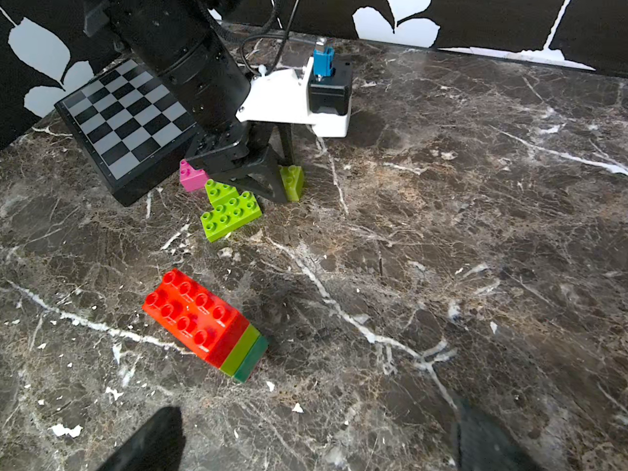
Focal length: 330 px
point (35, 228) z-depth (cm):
42.8
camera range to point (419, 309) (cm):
27.8
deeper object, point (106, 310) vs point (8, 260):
point (8, 260)
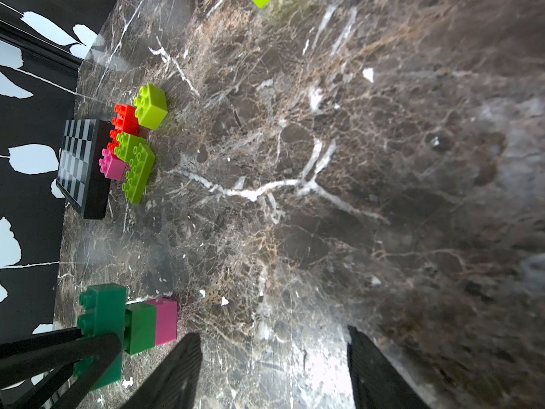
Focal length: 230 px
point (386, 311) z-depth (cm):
10.3
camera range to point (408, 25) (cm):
11.0
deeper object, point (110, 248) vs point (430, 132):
point (110, 248)
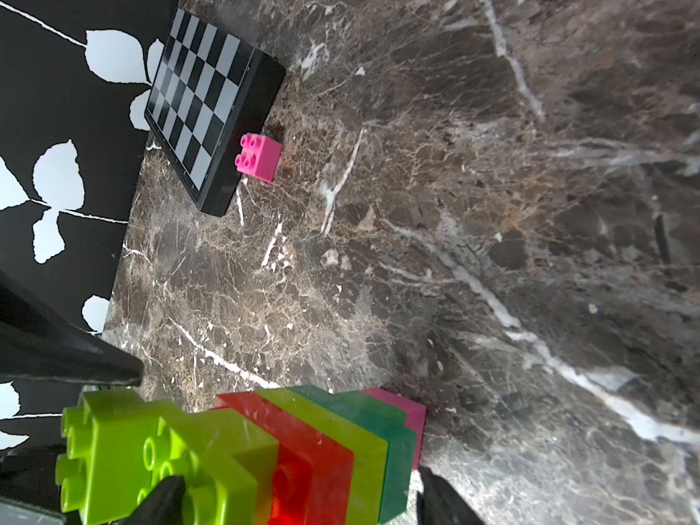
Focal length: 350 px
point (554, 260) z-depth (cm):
16.3
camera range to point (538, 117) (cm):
17.7
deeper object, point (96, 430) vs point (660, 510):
point (660, 510)
